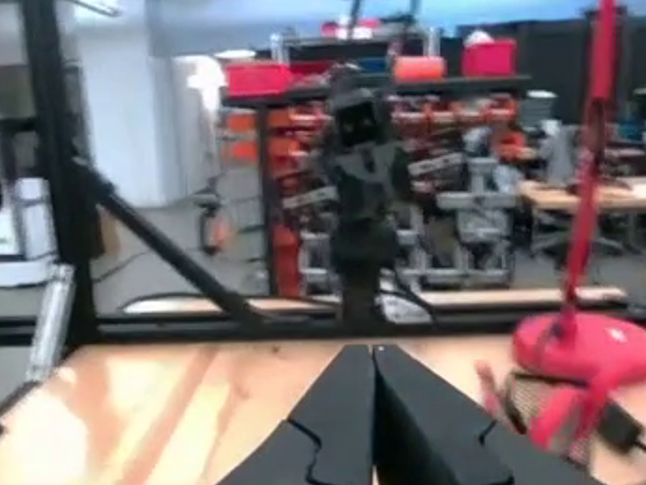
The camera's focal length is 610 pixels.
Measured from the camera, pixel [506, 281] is 2.30 metres away.
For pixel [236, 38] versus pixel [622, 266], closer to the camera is pixel [622, 266].
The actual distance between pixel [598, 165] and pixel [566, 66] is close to 3.61 metres.
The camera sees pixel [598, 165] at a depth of 0.48 metres.
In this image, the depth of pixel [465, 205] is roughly 2.10 metres.
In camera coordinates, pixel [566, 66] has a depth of 3.71 metres.
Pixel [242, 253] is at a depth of 2.79 metres.
